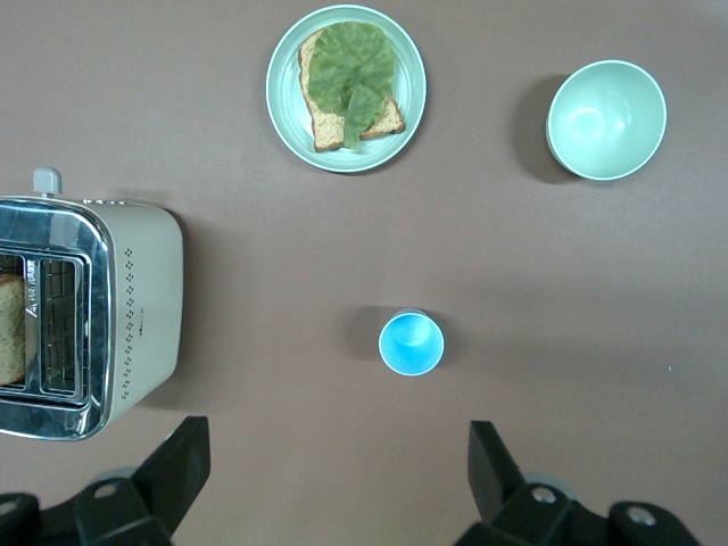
tool tip to the blue cup at pixel [411, 340] along axis: 0.43 meters
the blue cup at pixel [411, 340] side-to-side offset: Right 0.07 meters
